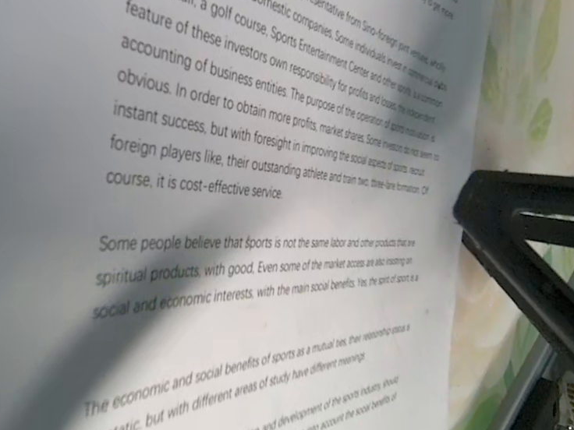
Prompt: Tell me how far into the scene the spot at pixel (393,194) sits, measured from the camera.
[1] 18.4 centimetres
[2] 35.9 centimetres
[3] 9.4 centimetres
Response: [1] 18.4 centimetres

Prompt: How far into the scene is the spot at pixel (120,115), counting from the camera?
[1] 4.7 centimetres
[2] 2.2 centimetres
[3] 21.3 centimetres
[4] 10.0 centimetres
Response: [4] 10.0 centimetres

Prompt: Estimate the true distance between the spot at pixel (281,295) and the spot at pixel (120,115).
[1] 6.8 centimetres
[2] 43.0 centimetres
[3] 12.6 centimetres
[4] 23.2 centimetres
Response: [1] 6.8 centimetres

